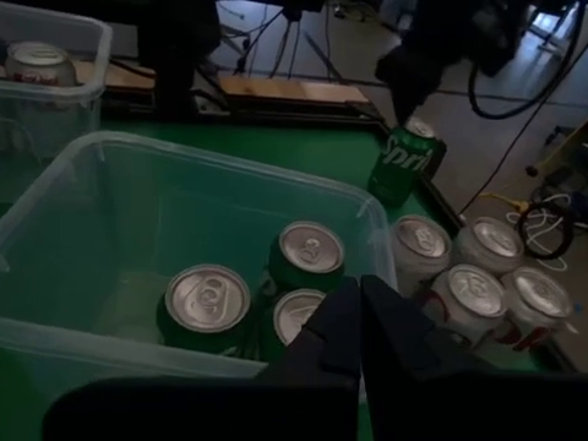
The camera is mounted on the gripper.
How far from the camera would you say the can near column 412, row 154 is?
(a) 240 mm
(b) 521 mm
(b)
Point column 539, row 178 to the can near column 412, row 154, how far?
(a) 4368 mm
(b) 2473 mm
(c) 1400 mm
(b)
Tell me the distance from the viewpoint to point column 539, row 178.
(a) 6551 mm
(b) 2523 mm
(c) 4065 mm
(b)
In three-dimensional space, how far apart are point column 452, row 279 and point column 319, row 316?
(a) 289 mm
(b) 84 mm
(c) 156 mm
(a)
Is distance camera to point column 94, row 175 smaller than 600 mm?
(a) No
(b) Yes
(b)
